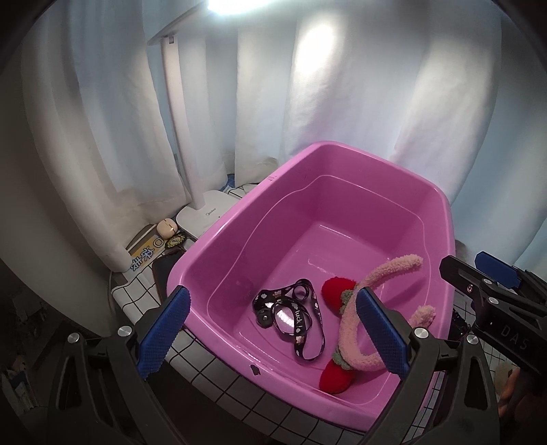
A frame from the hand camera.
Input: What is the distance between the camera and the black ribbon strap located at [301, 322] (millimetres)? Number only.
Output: 304
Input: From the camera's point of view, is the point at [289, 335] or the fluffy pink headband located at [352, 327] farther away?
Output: point at [289, 335]
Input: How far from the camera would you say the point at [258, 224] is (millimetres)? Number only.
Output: 266
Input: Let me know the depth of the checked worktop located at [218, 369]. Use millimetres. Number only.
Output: 258
